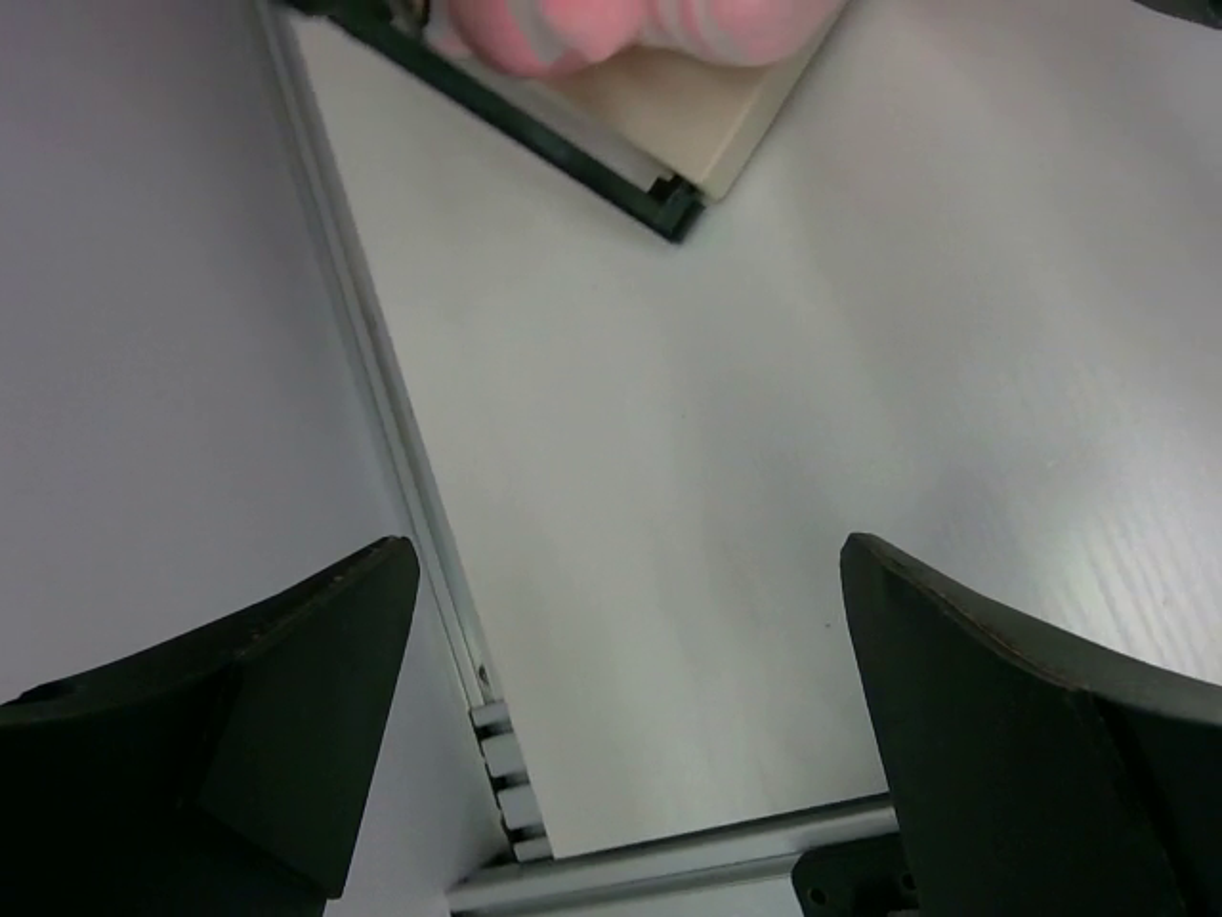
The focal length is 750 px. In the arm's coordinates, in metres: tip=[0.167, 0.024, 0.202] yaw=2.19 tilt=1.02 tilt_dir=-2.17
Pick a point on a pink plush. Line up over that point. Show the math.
Pink plush: at (520, 37)
Going straight down, the gripper lands at: (851, 525)
Gap right in the picture ~ -0.089 m
Gap up in the picture ~ 0.181 m
Picture right, in the arm's axes = (cos(yaw), sin(yaw)) = (cos(2.19), sin(2.19)) = (-0.580, 0.814)
Picture up, in the arm's axes = (-sin(yaw), cos(yaw)) = (-0.814, -0.580)
Move = gap right * picture right + gap up * picture up = -0.089 * (-0.580, 0.814) + 0.181 * (-0.814, -0.580) = (-0.096, -0.177) m
New position = tip + move = (0.167, 0.024) + (-0.096, -0.177) = (0.071, -0.153) m
Length of the move = sqrt((-0.096)**2 + (-0.177)**2) = 0.201 m
Lined up before moving (within 0.02 m)? 0.201 >= 0.02, so no
